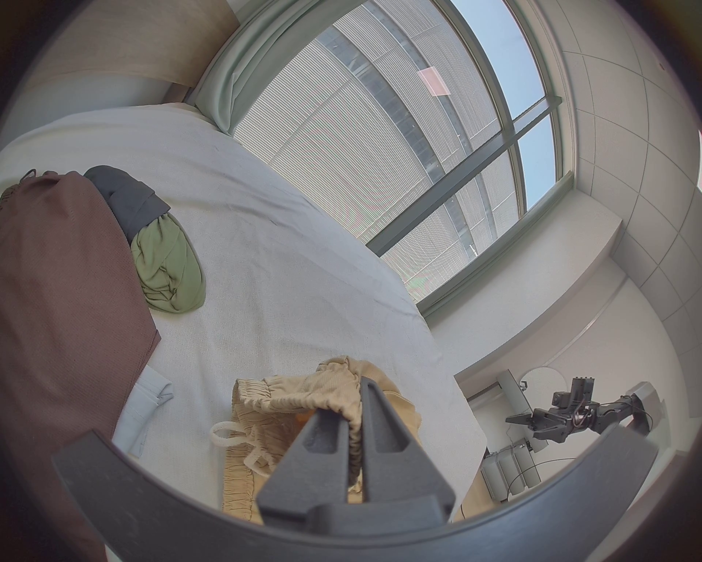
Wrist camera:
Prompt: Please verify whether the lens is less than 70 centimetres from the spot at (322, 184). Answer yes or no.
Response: No.

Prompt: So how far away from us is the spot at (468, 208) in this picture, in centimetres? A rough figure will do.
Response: The depth is 147 centimetres.

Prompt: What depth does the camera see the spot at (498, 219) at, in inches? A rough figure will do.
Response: It's roughly 65 inches from the lens.

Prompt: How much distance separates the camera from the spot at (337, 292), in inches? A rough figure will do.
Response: 22 inches.

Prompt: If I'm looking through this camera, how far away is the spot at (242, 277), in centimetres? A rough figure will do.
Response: About 31 centimetres.

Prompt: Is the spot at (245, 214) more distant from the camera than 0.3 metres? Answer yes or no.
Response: Yes.

